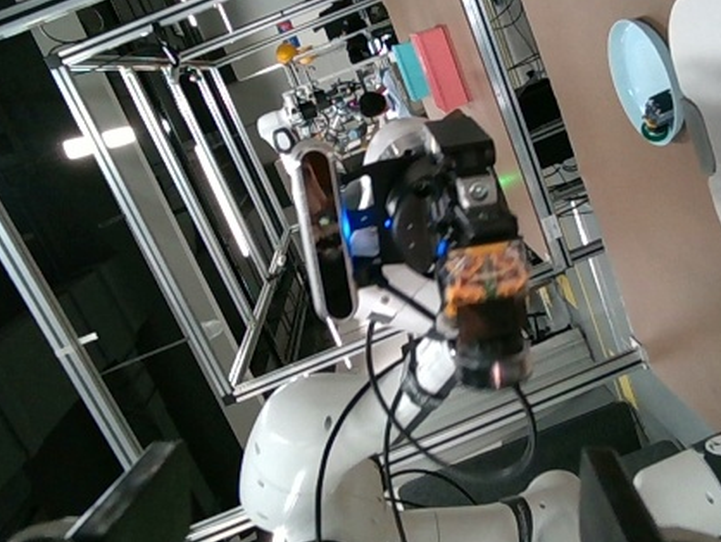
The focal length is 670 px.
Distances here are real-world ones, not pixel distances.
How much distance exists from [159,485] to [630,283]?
1.386 metres

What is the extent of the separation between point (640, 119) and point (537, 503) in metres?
0.560

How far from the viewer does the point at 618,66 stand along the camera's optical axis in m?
0.928

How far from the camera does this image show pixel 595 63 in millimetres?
1068

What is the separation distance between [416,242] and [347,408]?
0.252 m

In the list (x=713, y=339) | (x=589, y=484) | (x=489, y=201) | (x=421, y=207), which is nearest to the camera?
(x=589, y=484)

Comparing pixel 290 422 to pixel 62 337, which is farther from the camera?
pixel 62 337

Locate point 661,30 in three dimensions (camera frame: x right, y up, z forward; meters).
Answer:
(0.385, 0.308, 0.798)

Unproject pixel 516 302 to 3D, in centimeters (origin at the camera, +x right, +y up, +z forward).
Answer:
(9.2, -1.9, 38.8)

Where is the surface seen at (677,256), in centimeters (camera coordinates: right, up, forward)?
(52.1, 2.3, 105.0)

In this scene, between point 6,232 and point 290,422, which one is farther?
point 6,232

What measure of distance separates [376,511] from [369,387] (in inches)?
6.66

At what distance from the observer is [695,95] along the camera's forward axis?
18.43 inches

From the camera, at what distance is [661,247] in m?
1.108

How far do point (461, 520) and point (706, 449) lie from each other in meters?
0.344

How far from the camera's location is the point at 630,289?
140.1cm

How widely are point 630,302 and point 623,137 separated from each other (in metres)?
0.498

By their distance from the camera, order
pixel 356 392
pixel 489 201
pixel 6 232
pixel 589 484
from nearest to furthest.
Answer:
pixel 589 484
pixel 489 201
pixel 356 392
pixel 6 232

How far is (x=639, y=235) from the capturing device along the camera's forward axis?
3.926 ft

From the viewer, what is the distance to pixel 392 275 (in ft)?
1.481

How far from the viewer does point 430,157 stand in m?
0.424

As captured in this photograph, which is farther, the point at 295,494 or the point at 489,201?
the point at 295,494

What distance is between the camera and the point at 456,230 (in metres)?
0.405
